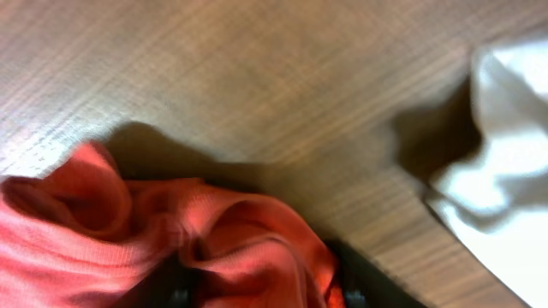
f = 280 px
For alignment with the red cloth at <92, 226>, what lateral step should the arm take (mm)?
52 millimetres to the left.

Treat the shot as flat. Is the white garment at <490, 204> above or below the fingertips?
Above.

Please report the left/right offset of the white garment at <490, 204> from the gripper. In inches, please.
2.3 inches to the right.

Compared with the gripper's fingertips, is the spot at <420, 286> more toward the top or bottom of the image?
Bottom.

